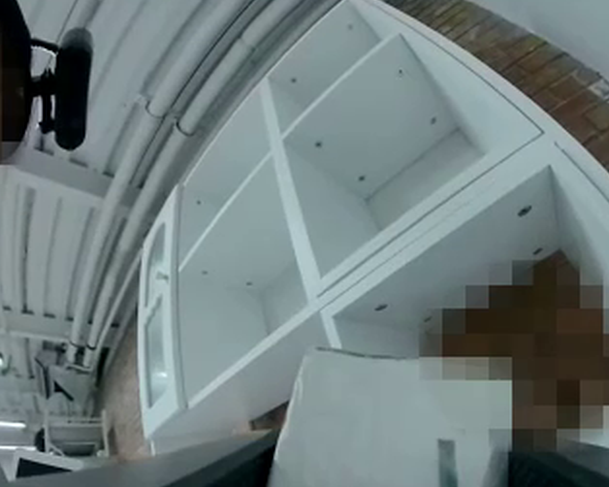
[request] Which object lies further away from the lens, the spot at pixel (330, 162) or the spot at pixel (264, 371)? Use a full sentence.
[reply] Ranking the spot at pixel (330, 162) and the spot at pixel (264, 371) by depth, the farther comes out as the spot at pixel (330, 162).
[request] hey which is further back, the spot at pixel (315, 169) or the spot at pixel (212, 466)
Use a full sentence.
[reply] When the spot at pixel (315, 169) and the spot at pixel (212, 466) are compared by camera distance, the farther is the spot at pixel (315, 169).
[request] Estimate the distance between the camera and the spot at pixel (390, 109). Answer in cm. Use a full sentence.
[reply] As far as I can tell, the spot at pixel (390, 109) is 48.9 cm from the camera.
[request] how far away is the spot at pixel (495, 272) from the camera in this shot
Answer in cm. Use a full sentence.
[reply] From where the picture was taken, the spot at pixel (495, 272) is about 32.7 cm away.
[request] How much distance separates the camera from the spot at pixel (222, 158), in cm? Use a full sentence.
[reply] In camera coordinates, the spot at pixel (222, 158) has a depth of 85.0 cm.
[request] distance from the spot at pixel (330, 162) to the spot at pixel (222, 158), in cm? Use a full sentence.
[reply] The 3D distance between the spot at pixel (330, 162) and the spot at pixel (222, 158) comes to 41.0 cm.
